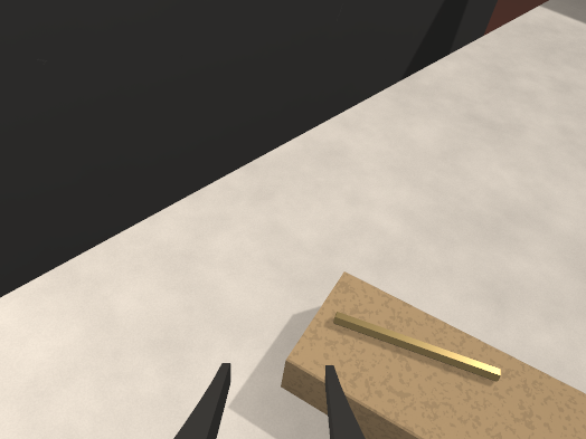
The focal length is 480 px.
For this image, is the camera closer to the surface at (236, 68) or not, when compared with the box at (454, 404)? No.
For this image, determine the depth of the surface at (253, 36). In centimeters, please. 43.1 centimeters.
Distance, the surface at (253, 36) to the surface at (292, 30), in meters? 0.052 meters.
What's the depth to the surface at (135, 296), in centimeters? 25.2 centimeters.
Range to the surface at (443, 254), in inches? 11.6 inches.
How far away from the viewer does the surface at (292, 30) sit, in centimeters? 46.5 centimeters.
